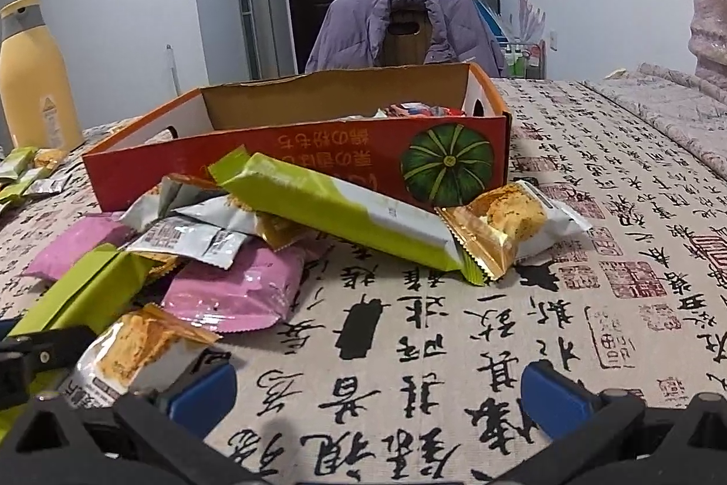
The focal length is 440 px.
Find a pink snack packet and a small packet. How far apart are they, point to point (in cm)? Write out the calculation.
Pink snack packet: pixel (250, 295), depth ~ 20.1 cm
Small packet: pixel (511, 223), depth ~ 22.7 cm
Difference in the image plane ~ 13.7 cm
Depth difference = 22.7 - 20.1 = 2.6 cm
Straight-line distance = sqrt(difference in the image plane**2 + depth difference**2) = sqrt(13.7**2 + 2.6**2) = 13.9 cm
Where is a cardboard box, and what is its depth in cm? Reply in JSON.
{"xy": [423, 162], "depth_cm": 26.9}
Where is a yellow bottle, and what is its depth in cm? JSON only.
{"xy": [38, 104], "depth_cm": 53.0}
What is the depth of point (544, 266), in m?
0.236
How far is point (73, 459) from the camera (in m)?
0.053
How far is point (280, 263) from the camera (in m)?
0.224
